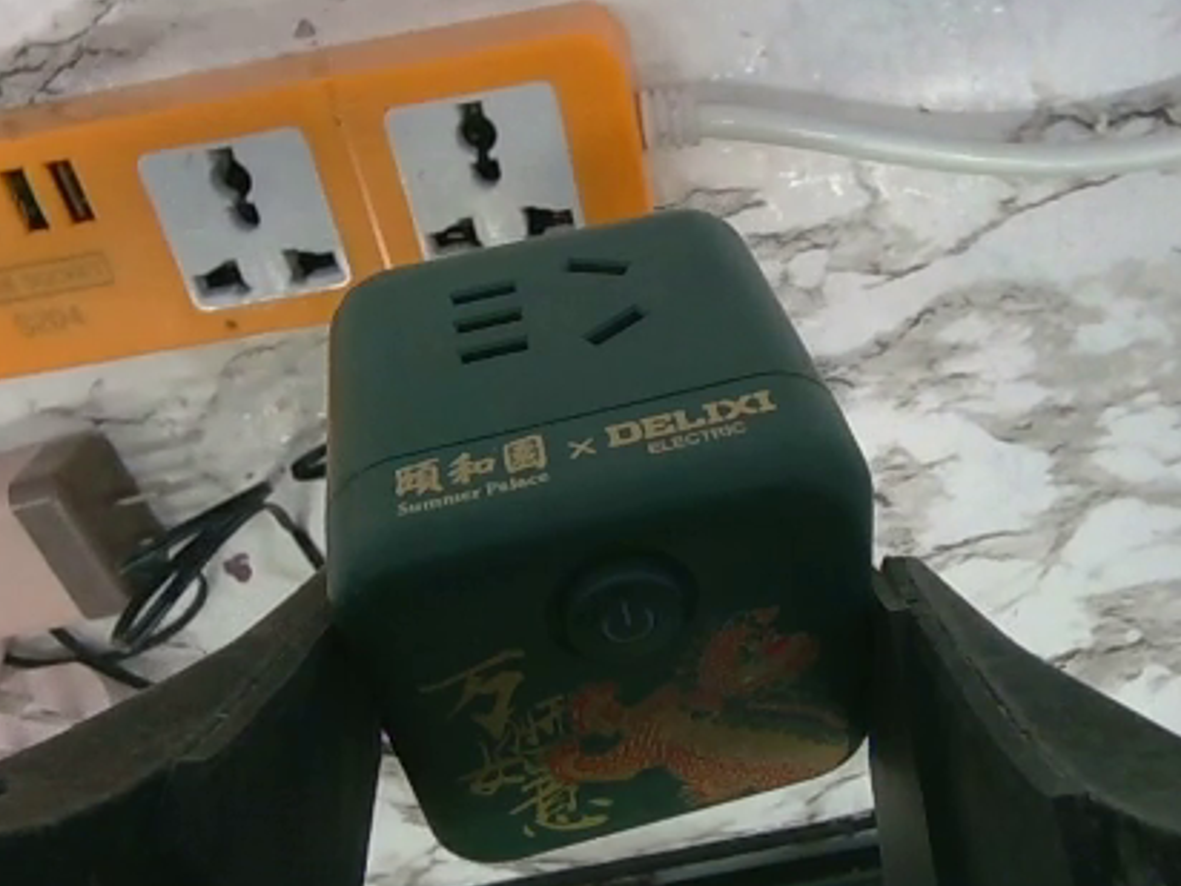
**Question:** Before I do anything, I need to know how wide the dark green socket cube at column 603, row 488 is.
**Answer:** The dark green socket cube at column 603, row 488: about 5.4 cm.

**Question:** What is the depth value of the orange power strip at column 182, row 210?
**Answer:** Depth: 22.3 cm.

